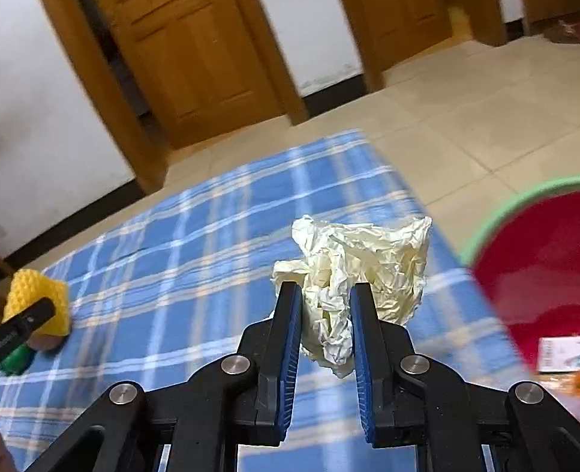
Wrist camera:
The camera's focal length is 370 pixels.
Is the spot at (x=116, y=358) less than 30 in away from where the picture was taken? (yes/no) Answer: Yes
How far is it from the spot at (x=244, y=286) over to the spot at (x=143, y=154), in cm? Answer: Approx. 183.8 cm
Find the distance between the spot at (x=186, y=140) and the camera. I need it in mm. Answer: Approx. 2229 mm
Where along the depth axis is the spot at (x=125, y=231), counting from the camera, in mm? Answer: Approx. 476 mm
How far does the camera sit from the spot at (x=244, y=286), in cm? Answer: Approx. 31.5 cm
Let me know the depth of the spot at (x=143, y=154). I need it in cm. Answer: Approx. 190.9 cm
